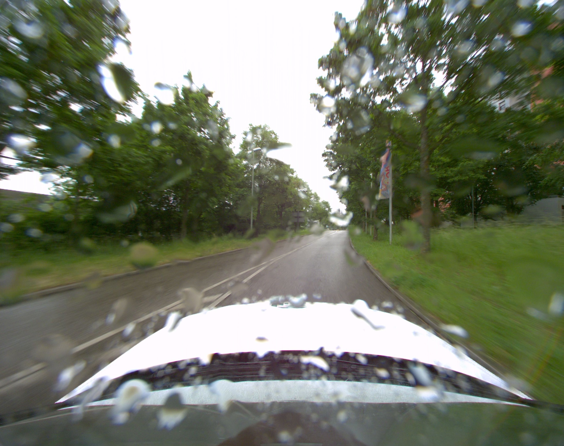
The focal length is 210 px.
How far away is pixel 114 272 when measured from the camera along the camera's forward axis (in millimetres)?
6482

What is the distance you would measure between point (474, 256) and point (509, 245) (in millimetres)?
952

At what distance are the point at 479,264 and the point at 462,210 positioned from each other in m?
30.4

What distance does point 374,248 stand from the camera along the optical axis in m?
10.5

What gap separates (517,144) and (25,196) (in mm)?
41181

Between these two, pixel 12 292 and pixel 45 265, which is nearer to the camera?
pixel 12 292

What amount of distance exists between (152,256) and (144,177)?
5.29 metres

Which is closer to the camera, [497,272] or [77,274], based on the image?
[497,272]

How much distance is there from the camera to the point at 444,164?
66.8ft

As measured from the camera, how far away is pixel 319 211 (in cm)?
6508

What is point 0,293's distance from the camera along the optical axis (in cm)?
438

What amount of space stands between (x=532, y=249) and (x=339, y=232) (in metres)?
73.1

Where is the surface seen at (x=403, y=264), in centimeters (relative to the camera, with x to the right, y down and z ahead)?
(364, 130, 654)

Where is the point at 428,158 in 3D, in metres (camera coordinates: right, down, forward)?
(4.97, -2.18, 7.34)

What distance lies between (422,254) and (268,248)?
365 inches

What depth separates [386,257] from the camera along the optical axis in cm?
769

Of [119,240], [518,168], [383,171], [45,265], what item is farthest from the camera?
[518,168]

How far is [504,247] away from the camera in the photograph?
5445mm

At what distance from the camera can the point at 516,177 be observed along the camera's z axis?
18.8 metres

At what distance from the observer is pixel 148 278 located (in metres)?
6.16

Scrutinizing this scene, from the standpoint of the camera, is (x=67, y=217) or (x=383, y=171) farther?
(x=67, y=217)

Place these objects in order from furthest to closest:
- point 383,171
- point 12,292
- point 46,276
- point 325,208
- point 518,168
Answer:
point 325,208
point 518,168
point 383,171
point 46,276
point 12,292

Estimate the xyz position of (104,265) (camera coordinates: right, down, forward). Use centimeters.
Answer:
(-603, 144, 701)
